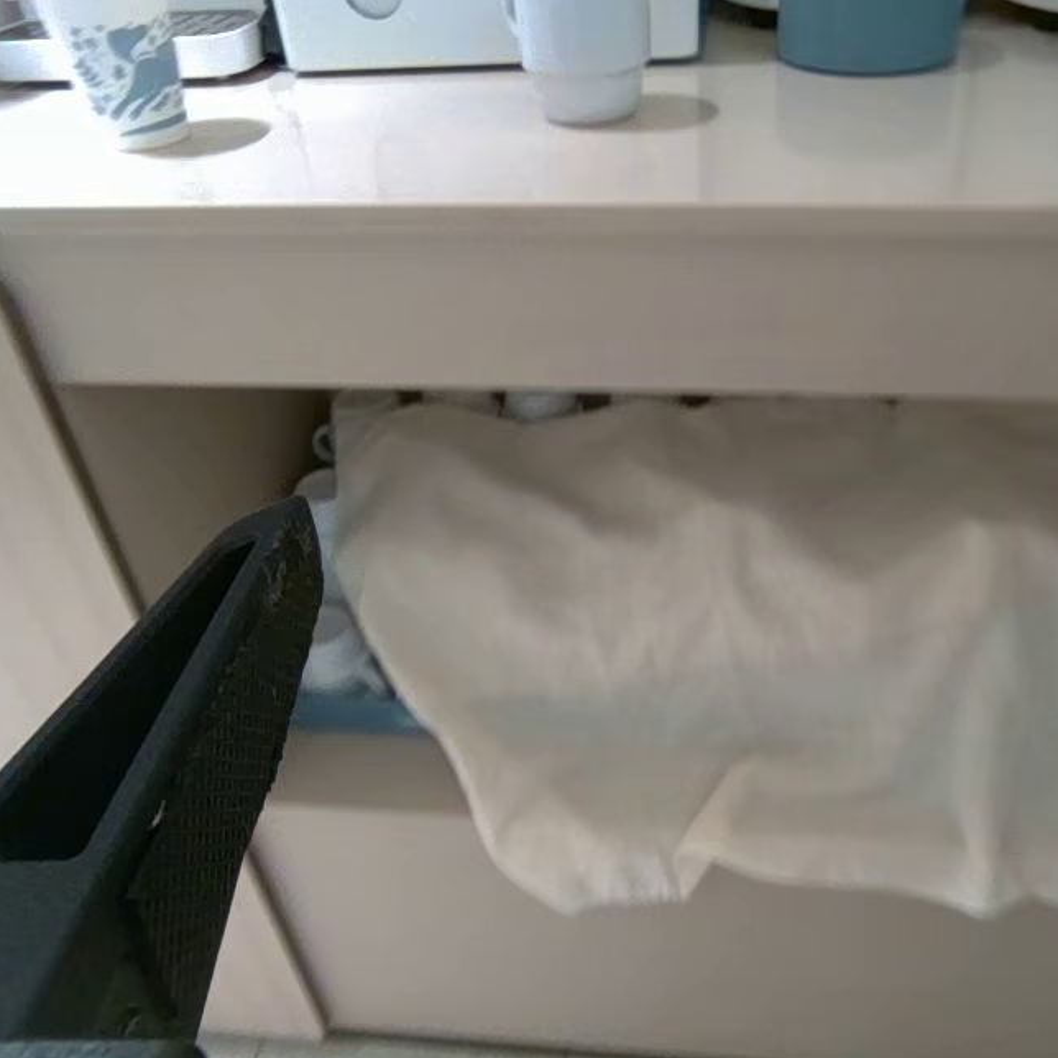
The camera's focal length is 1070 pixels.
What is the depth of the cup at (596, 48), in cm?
59.3
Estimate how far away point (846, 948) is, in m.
0.89
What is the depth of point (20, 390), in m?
0.61
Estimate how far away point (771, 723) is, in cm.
82.6
